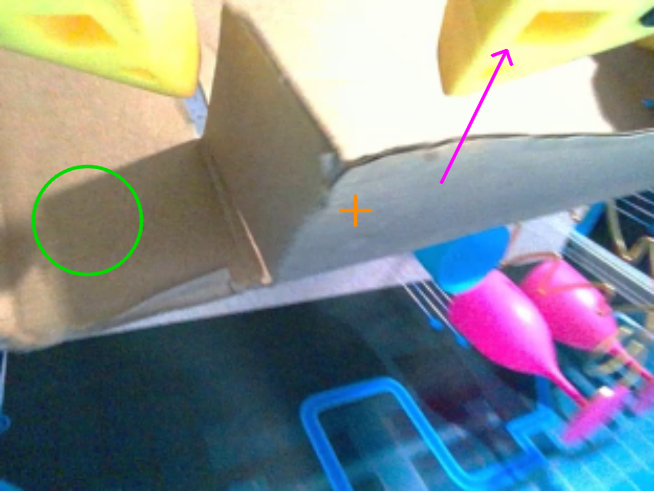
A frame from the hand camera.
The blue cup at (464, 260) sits 16.8 inches from the camera.
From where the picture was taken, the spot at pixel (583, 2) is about 2.3 inches away.
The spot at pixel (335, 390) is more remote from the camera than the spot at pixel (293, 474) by 3.4 inches.
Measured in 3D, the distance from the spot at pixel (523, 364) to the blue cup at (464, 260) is 4.9 inches.
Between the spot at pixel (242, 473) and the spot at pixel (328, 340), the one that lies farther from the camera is the spot at pixel (328, 340).
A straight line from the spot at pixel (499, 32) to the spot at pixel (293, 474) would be 16.6 inches long.
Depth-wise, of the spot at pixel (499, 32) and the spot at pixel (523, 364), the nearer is the spot at pixel (499, 32).
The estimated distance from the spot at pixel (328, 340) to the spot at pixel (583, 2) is 20.4 inches.
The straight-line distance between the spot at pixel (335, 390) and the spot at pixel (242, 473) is 5.3 inches.
